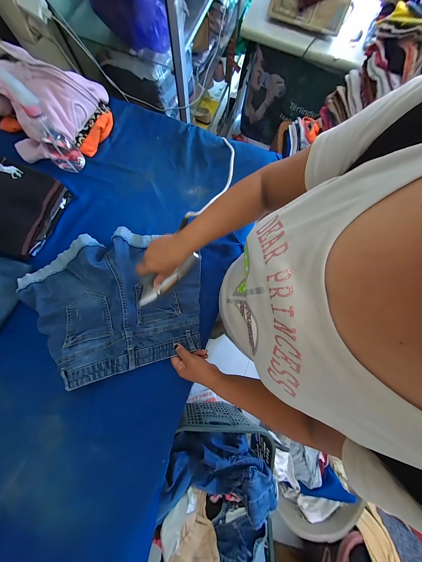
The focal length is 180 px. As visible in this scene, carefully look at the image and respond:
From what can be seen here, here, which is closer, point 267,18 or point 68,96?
point 68,96

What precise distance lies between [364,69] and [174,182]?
904 mm

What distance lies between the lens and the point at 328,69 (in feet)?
2.885

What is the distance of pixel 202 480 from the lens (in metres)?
0.655

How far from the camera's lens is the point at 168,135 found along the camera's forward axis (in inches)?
22.32

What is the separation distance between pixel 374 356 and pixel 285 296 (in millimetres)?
82

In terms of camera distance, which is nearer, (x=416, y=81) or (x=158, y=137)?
(x=416, y=81)

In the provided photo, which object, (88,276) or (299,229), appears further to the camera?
(88,276)

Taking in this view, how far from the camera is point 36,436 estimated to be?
418 millimetres

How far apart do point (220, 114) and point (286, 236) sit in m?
1.760

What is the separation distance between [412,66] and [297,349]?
1.041 m

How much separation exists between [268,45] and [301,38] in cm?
15.2

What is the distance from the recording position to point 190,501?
0.636 m

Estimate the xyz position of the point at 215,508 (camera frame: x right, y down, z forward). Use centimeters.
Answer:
(1.8, 83.9, 66.5)

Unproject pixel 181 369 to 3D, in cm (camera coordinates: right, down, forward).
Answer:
(-6.7, 20.1, 40.6)

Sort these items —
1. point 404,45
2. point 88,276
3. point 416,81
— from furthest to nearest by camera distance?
point 404,45 > point 88,276 > point 416,81

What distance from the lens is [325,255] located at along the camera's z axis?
0.170 m

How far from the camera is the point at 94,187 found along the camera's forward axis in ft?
1.729

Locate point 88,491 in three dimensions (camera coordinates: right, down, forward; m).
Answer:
(-0.288, 0.494, 0.423)

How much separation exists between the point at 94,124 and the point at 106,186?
189 mm

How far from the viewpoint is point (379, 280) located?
137 millimetres

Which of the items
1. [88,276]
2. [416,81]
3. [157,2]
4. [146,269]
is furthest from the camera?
[157,2]

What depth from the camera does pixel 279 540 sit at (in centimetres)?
115.0
